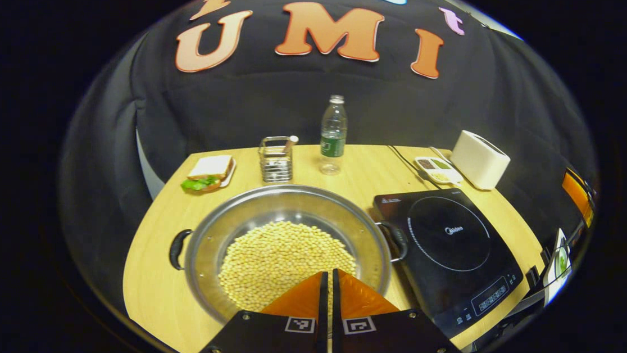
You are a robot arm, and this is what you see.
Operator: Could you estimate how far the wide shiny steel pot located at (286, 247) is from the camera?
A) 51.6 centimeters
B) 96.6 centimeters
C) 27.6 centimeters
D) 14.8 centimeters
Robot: C
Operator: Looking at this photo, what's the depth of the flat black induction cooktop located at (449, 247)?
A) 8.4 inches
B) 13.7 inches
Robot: A
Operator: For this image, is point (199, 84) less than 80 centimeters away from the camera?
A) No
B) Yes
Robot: B
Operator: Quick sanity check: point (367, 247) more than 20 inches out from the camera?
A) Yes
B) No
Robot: B
